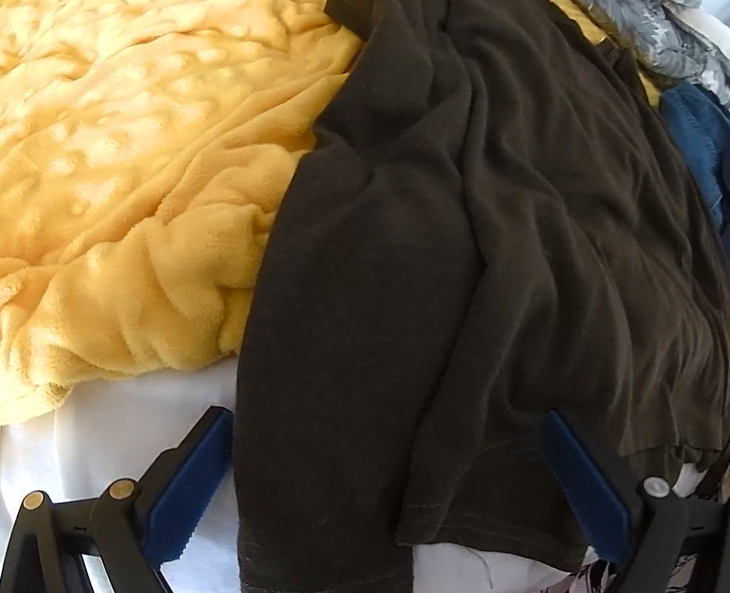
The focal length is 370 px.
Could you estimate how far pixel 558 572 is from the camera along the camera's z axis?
137 mm

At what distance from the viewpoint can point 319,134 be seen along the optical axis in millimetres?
116

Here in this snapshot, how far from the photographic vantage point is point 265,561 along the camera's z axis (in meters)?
0.084

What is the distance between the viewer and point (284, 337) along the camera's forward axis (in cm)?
9.9

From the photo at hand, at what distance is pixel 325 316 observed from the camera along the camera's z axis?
4.00 inches

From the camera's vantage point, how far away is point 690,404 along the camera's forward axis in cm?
18.8

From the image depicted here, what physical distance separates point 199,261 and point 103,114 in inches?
3.42

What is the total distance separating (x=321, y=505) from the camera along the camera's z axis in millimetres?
95

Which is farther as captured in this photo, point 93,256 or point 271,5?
point 271,5

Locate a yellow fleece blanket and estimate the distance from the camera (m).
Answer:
[104,133], 0.105 m

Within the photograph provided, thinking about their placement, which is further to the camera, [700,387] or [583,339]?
[700,387]

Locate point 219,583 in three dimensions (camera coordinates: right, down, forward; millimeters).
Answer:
(-48, 88, 82)

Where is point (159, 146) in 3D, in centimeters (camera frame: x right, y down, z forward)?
(-7.6, -5.5, 11.2)

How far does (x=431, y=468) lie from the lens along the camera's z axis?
10.5 cm

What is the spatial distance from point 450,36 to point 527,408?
7.92 inches

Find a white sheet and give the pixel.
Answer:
(75, 452)

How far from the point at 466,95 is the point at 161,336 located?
5.80 inches

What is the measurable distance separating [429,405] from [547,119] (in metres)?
0.170

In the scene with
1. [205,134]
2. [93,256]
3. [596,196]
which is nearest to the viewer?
[93,256]
